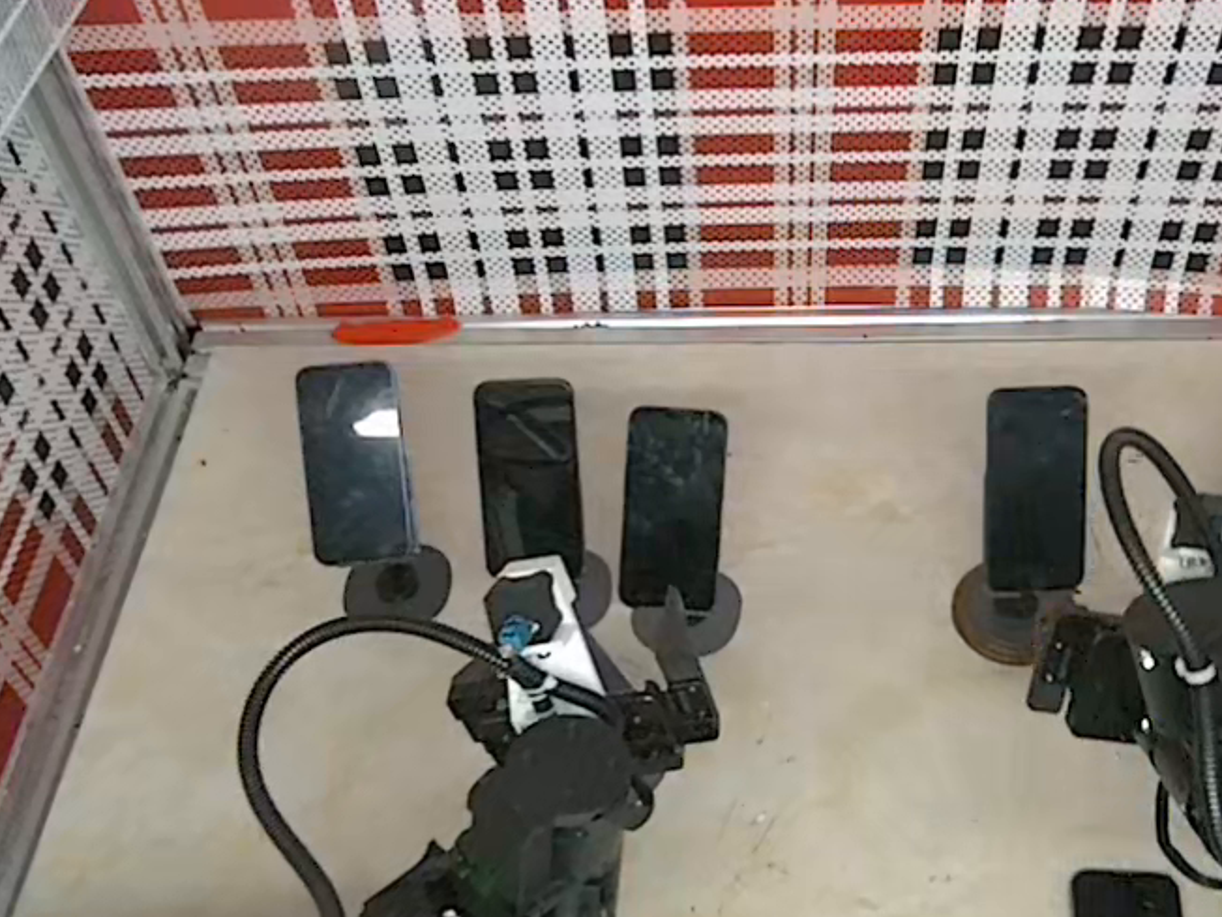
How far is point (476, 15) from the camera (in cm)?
103.9
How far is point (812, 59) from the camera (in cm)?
108.2
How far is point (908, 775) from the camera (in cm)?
96.4
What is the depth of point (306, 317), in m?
1.282
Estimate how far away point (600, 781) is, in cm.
61.4
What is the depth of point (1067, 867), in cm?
90.5
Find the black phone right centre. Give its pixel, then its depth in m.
(1014, 422), 0.938 m
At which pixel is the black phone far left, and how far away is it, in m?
(338, 400), 0.994 m
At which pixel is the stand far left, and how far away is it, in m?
(387, 595), 1.052 m
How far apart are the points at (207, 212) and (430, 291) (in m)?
0.200
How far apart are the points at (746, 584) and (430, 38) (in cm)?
48.5
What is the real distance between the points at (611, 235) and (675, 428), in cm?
32.8
